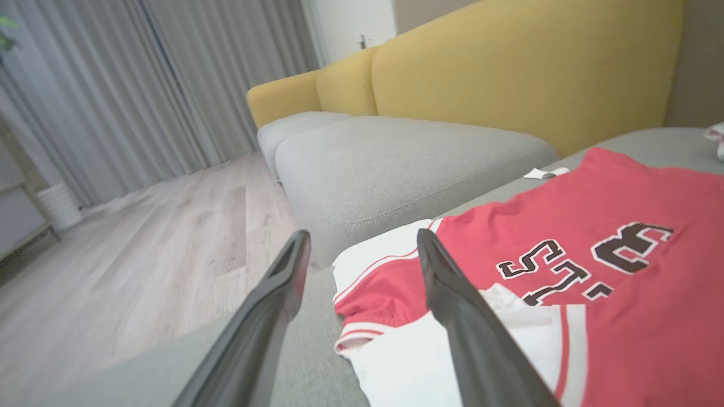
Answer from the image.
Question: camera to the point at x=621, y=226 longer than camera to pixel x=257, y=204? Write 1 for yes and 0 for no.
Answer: 0

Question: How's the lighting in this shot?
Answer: Bright and slightly washed out

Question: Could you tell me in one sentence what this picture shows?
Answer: A two-fingered gripper hovers over a red and white piece of clothing with dark lettering, lying on a grey and yellow sofa in a room with grey curtains and a light wood-look floor.

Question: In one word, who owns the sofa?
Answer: Unknown

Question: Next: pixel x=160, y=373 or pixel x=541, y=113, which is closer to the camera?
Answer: pixel x=160, y=373

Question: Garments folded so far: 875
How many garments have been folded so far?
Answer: So far, 875 garments have been folded.

